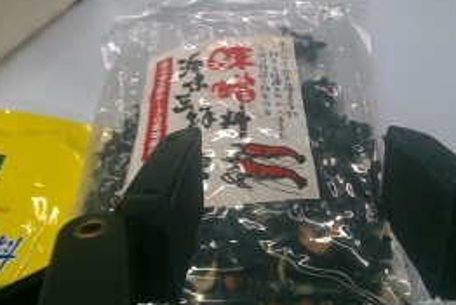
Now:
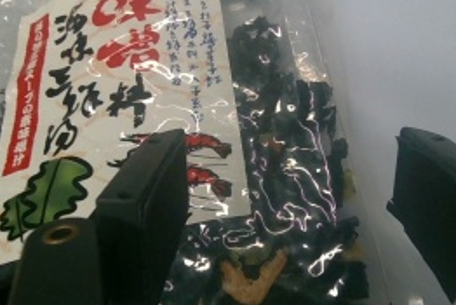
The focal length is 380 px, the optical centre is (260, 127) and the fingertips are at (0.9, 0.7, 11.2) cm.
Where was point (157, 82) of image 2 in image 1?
[254, 111]
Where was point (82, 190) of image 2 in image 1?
[205, 174]
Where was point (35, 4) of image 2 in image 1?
[161, 49]
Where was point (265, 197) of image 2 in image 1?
[328, 189]
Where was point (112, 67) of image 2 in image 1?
[222, 97]
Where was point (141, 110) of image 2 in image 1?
[244, 128]
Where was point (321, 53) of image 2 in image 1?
[365, 104]
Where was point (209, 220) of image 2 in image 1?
[293, 199]
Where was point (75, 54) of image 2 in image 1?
[194, 86]
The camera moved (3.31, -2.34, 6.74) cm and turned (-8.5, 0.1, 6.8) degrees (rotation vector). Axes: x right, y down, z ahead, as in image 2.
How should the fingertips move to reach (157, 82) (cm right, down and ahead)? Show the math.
Same point in image 1: (254, 111)
Lens distortion: small
Without the rotation = (254, 111) rotated by (8.5, -0.1, -6.8) degrees = (248, 55)
Parallax in x = 248 - 157 = 91 px
Pixels from centre = 248 - 260 = -12 px
Depth = (focal length * move right - pixels from centre * move ahead) / parallax = (380 * 3.31 - (-12) * 6.74) / 91 = (1257.8 - (-80.88)) / 91 = 1338.68 / 91 = 14.7 cm
Right of the camera = (x - centre x) * depth / focal length = (157 - 260) * 14.7 / 380 = -4.0 cm
Down from the camera = (y - centre y) * depth / focal length = (82 - 127) * 14.7 / 380 = -1.7 cm
From the fingertips = (right, down, depth) - fingertips = (-4.0, -1.7, 14.7) - (0.9, 0.7, 11.2) = (-4.9, -2.4, 3.5) cm
Would the fingertips close on that exact spot? no
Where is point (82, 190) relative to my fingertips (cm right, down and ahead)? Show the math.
Same point in image 1: (205, 174)
Lens distortion: small
Without the rotation = (205, 174) rotated by (8.5, -0.1, -6.8) degrees = (207, 124)
Parallax in x = 207 - 82 = 125 px
Pixels from centre = 207 - 260 = -53 px
Depth = (focal length * move right - pixels from centre * move ahead) / parallax = (380 * 3.31 - (-53) * 6.74) / 125 = (1257.8 - (-357.22)) / 125 = 1615.02 / 125 = 12.9 cm
Right of the camera = (x - centre x) * depth / focal length = (82 - 260) * 12.9 / 380 = -6.0 cm
Down from the camera = (y - centre y) * depth / focal length = (190 - 127) * 12.9 / 380 = 2.1 cm
From the fingertips = (right, down, depth) - fingertips = (-6.0, 2.1, 12.9) - (0.9, 0.7, 11.2) = (-6.9, 1.4, 1.7) cm
Would the fingertips close on that exact spot? no
